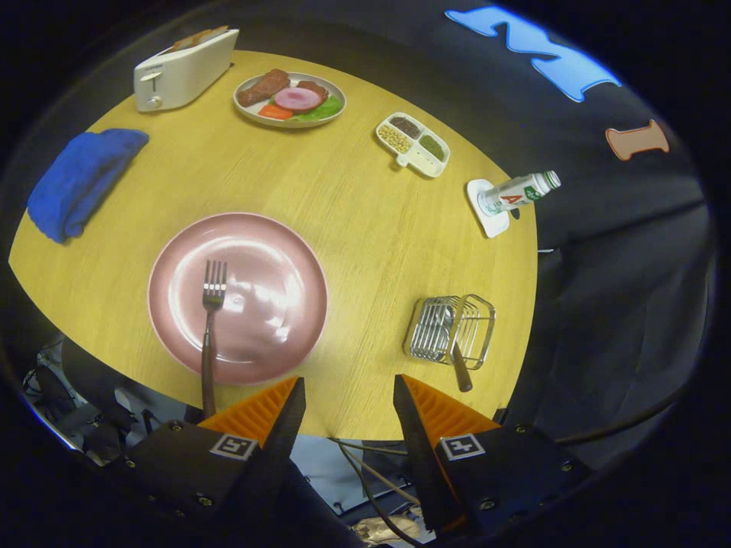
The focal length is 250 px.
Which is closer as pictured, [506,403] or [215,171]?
[215,171]

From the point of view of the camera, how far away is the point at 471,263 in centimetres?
47.1

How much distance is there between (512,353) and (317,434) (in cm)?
48.0

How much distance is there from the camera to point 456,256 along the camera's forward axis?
453 mm

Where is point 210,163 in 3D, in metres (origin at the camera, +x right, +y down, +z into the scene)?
(-0.220, -0.187, 0.275)

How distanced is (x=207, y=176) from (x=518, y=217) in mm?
764

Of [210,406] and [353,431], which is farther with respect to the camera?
[353,431]

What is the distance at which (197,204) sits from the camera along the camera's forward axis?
260mm

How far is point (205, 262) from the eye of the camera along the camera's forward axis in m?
0.25

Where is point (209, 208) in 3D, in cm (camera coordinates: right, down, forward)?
(-19.9, -9.9, 26.7)

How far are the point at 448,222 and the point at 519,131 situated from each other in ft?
1.40

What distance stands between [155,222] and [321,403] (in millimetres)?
352

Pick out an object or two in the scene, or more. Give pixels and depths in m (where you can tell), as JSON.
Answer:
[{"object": "small bottle", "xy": [518, 192], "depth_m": 0.423}, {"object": "white divided dish", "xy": [413, 143], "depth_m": 0.449}, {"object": "blue cloth", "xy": [82, 180]}, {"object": "wire cutlery holder", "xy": [451, 328]}, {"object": "pink plate", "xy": [272, 259], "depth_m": 0.285}, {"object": "fork", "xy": [214, 298], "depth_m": 0.244}]

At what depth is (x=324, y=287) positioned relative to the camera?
286mm

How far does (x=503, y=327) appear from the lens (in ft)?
1.62

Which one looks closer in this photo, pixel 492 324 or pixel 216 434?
pixel 216 434

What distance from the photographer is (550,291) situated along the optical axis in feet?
2.39

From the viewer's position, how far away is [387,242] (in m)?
0.38
